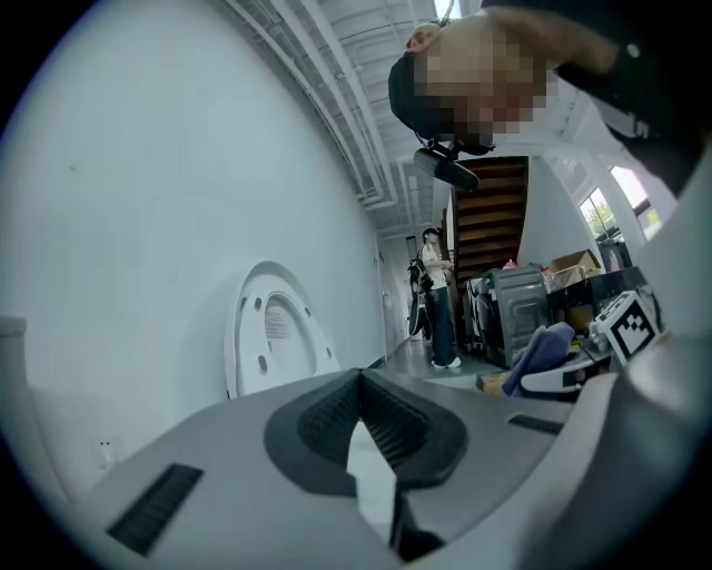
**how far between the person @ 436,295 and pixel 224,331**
approximately 1.75 m

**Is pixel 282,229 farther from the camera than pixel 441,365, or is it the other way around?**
pixel 441,365

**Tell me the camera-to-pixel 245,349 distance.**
approximately 0.33 m

